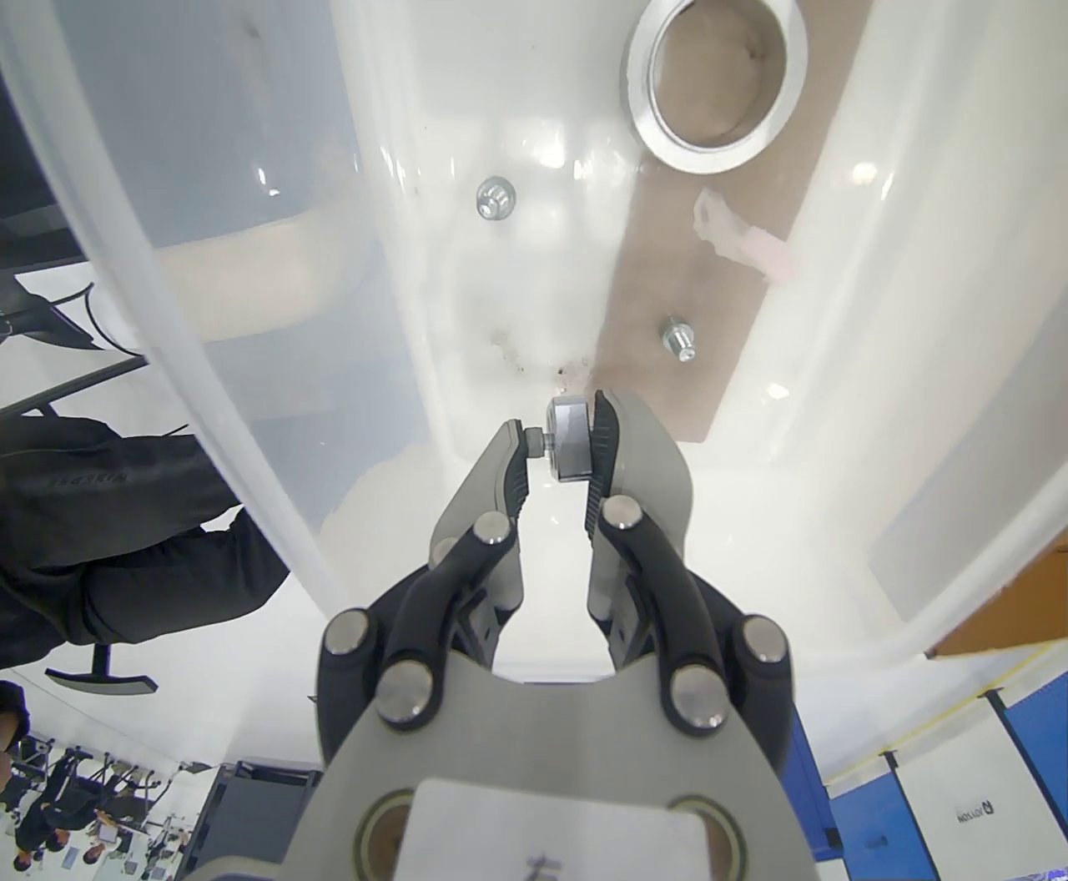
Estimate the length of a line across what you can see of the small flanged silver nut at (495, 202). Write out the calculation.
Real size ≈ 1.4 cm
Endpoints: (495, 176), (495, 220)
Apparent size = 220 - 176 = 44 px
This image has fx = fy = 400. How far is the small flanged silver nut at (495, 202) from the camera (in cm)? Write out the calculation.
Depth = focal length × real size / apparent size = 400 × 1.4 / 44 = 12.7 cm
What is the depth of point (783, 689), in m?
0.062
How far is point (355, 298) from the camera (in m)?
0.131
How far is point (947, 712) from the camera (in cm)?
272.9
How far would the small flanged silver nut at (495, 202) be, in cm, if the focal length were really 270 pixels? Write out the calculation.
Depth = focal length × real size / apparent size = 270 × 1.4 / 44 = 8.6 cm
